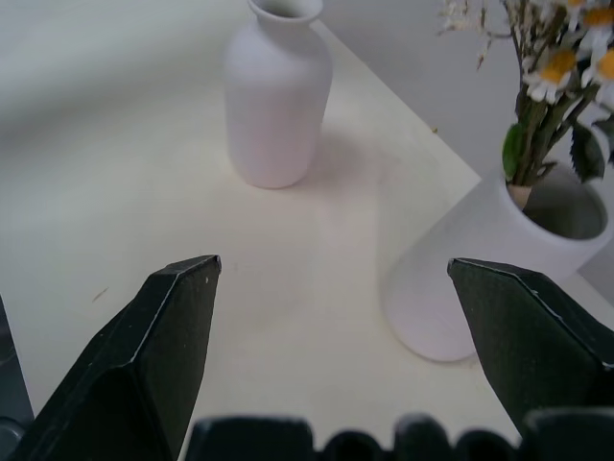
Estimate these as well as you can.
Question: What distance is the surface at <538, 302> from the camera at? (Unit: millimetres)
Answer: 70

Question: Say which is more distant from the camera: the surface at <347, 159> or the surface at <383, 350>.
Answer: surface at <347, 159>

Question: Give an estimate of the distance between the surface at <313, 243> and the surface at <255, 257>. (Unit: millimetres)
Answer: 50

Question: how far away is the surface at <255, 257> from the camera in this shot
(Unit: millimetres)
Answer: 297

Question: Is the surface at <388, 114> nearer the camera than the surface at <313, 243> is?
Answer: no

